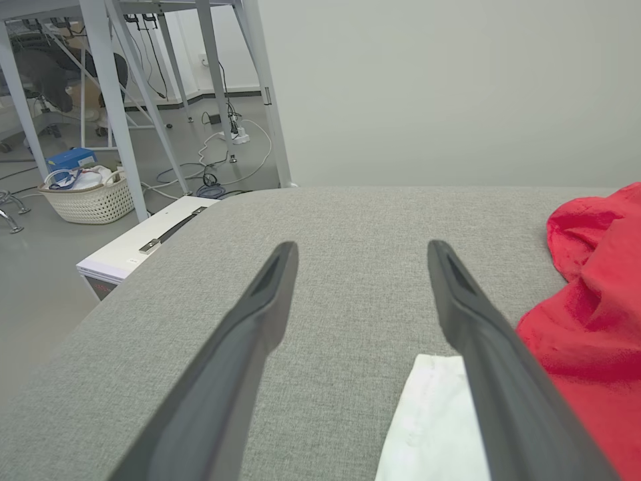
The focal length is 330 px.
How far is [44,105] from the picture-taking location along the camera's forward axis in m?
2.286

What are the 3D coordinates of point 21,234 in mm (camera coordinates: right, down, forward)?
(-1171, -25, 1330)

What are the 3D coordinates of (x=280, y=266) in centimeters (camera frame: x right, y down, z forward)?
(-1.1, 0.7, 9.1)

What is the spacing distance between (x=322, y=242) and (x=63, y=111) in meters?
2.533

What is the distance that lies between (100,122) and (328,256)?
2.496 m

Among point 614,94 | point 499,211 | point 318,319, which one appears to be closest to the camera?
point 318,319

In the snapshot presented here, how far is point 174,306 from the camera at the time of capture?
1.008 feet

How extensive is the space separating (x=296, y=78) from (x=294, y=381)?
1.897ft

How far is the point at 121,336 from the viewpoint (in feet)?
0.950

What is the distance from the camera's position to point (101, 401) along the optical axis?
239 mm

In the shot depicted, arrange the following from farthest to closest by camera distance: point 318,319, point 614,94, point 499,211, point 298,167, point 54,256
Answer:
point 54,256
point 298,167
point 614,94
point 499,211
point 318,319

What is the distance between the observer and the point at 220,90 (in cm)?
146.9

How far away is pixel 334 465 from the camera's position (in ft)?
0.594

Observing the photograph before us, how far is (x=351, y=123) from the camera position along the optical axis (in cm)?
65.3

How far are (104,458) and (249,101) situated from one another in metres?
2.959

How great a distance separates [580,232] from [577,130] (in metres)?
0.404

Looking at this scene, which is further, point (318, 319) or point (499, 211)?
point (499, 211)

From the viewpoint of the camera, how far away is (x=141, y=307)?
1.042 feet

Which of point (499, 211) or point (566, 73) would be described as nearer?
point (499, 211)

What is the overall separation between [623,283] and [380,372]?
18.0cm

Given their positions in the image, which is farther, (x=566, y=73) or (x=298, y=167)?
(x=298, y=167)

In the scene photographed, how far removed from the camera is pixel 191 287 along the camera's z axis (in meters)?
0.325

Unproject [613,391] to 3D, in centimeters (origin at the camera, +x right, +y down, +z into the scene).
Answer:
(17.2, 9.0, 17.4)
